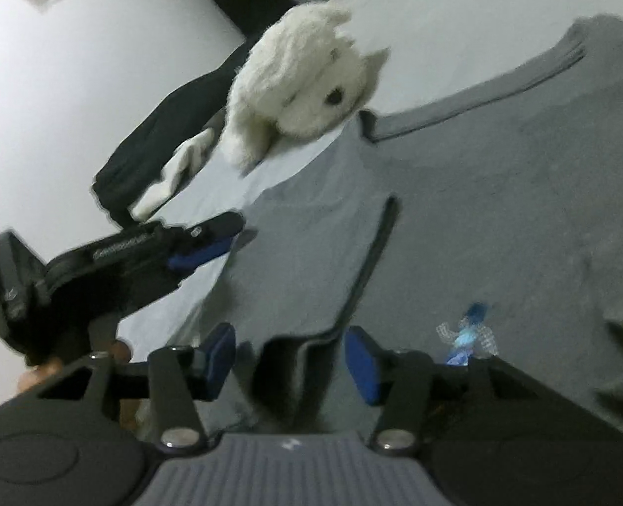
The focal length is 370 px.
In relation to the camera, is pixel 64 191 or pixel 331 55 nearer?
pixel 331 55

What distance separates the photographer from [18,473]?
3.7cm

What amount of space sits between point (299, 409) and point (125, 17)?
2116 millimetres

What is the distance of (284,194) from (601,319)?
0.823ft

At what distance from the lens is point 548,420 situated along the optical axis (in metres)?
0.056

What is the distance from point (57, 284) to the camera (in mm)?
175

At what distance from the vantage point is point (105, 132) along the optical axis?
1447mm

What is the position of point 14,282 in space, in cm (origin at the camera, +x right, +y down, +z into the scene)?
(-18.6, 2.0, 17.4)

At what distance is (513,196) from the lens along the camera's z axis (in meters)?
0.144

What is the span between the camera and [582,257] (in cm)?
10.5

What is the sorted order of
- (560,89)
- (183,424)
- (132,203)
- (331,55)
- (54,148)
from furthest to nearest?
(54,148)
(132,203)
(331,55)
(560,89)
(183,424)

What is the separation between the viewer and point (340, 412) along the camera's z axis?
133 millimetres

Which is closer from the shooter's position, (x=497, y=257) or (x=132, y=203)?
(x=497, y=257)

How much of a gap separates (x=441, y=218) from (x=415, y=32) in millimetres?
297

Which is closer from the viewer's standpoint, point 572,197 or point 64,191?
point 572,197

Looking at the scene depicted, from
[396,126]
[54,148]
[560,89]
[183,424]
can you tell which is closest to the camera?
[183,424]

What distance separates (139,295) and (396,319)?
0.638ft

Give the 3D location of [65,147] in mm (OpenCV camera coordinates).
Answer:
(-1095, -470, 1328)

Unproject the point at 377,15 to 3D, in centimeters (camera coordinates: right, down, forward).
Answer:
(11.4, -38.4, 50.1)

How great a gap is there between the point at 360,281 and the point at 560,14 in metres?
0.251

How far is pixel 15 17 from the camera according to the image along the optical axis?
1083 millimetres

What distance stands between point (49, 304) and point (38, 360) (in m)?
0.046

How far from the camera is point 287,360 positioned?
0.524ft
